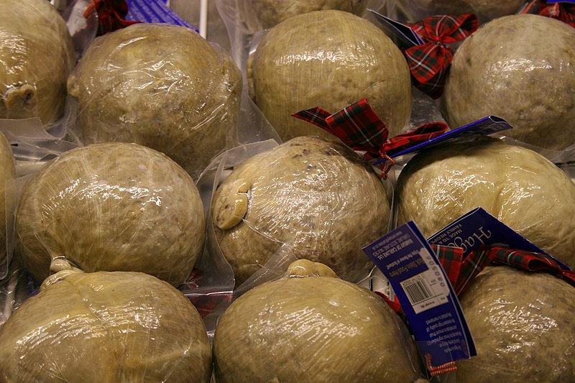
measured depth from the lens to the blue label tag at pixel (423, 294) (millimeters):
666
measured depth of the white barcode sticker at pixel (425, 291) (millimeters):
662
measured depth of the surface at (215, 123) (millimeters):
853
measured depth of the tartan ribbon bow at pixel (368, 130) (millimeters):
806
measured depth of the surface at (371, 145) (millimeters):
821
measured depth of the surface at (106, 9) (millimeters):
987
